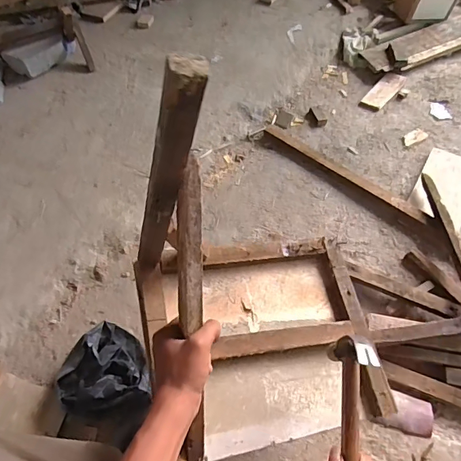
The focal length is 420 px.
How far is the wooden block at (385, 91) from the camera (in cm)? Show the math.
Edges: (368, 107), (401, 75)
Real span ~ 13.9 cm
Span in pixels = sqrt((401 - 368)**2 + (107 - 75)**2) = 46 px
Depth = focal length * real span / span in pixels = 420 * 13.9 / 46 = 126.9 cm
